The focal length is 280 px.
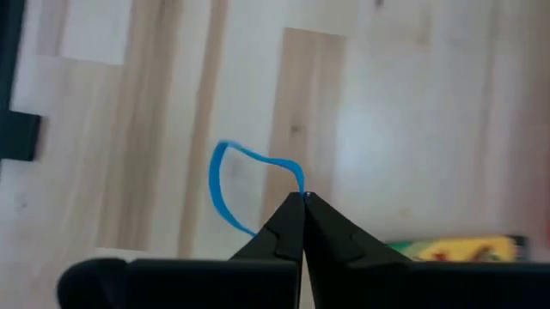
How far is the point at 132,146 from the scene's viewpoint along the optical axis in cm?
15.0

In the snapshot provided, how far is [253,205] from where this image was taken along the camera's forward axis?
0.505ft

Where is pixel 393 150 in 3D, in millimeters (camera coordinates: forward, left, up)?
(162, -69, 4)

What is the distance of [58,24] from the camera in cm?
14.9

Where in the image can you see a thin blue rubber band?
(222,184)

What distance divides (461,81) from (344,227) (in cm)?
14.7

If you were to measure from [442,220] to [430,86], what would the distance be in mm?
79

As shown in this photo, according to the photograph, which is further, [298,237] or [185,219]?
[185,219]

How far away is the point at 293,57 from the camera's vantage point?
0.16m

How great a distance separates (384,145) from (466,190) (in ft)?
0.19

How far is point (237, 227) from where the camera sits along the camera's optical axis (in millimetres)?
153

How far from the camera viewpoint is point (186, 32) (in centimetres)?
15.5

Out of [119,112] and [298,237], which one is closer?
[298,237]

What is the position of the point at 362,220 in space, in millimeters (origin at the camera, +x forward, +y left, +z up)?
(159, -50, -36)

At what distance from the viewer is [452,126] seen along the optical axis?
165 mm

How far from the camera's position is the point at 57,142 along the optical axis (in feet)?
0.48

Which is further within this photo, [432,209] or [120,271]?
[432,209]

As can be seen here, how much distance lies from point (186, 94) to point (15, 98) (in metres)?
0.09
